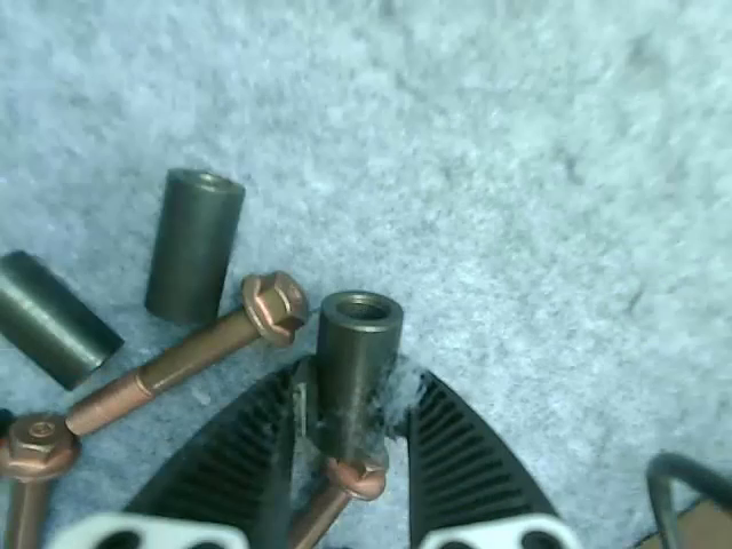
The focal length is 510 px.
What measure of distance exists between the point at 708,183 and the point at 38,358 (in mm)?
177

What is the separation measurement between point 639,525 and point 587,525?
0.018m

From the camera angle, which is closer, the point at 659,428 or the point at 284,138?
the point at 284,138

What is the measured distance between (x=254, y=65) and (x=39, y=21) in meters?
0.050

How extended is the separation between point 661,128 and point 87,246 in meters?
0.150

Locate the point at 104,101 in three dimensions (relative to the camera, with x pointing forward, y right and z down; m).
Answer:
(0.124, -0.066, -0.042)

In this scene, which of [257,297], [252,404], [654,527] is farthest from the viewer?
[654,527]

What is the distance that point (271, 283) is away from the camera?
128mm

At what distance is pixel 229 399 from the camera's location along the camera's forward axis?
5.88 inches

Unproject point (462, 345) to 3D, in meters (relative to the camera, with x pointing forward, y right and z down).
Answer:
(0.147, 0.024, 0.020)

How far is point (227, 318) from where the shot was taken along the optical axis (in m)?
0.132

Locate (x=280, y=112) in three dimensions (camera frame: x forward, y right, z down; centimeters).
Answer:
(12.6, -2.4, -4.0)

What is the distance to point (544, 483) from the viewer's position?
0.531ft

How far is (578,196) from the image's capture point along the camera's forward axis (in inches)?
5.35

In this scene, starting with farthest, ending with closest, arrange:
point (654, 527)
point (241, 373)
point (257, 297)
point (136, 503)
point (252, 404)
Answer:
point (654, 527), point (241, 373), point (257, 297), point (252, 404), point (136, 503)

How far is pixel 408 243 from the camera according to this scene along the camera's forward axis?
0.451 ft

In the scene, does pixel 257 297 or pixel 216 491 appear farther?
pixel 257 297

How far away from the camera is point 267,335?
0.127 metres

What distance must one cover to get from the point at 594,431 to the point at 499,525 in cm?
9.5

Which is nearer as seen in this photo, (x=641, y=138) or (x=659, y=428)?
(x=641, y=138)

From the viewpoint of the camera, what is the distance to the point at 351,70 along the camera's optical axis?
0.124 meters

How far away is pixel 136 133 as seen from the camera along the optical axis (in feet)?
0.414

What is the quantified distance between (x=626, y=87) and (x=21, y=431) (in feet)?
0.590
